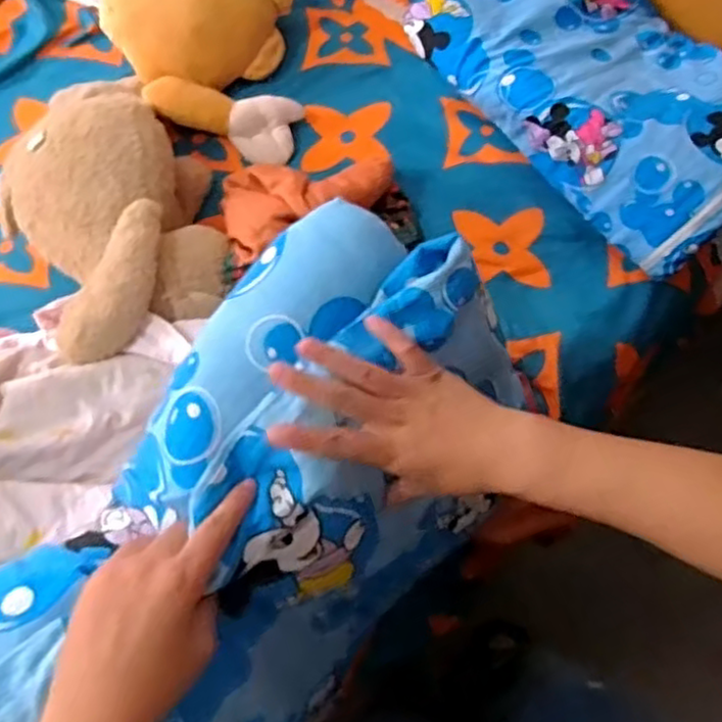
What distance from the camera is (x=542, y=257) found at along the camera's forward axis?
3.236ft

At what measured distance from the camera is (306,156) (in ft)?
3.502

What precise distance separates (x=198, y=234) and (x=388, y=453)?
54.2 centimetres

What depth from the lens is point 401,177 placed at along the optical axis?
104.2cm

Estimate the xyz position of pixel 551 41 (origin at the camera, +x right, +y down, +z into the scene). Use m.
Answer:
(0.303, -0.503, 0.961)

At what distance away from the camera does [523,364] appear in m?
0.911

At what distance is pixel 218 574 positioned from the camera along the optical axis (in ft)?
1.492

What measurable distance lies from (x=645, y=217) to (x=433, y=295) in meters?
0.519

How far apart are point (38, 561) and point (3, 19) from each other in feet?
3.618

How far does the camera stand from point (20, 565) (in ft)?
1.662

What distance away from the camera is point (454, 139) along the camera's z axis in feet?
3.443

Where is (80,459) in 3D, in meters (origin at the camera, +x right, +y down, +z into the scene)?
(-0.304, 0.093, 0.875)

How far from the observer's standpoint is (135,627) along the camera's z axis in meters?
0.414

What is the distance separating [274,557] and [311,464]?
0.232 ft

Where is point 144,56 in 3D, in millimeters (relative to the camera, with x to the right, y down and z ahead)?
(-330, -489, 1063)

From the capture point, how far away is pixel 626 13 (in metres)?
0.952

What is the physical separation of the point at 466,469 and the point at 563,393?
19.70 inches
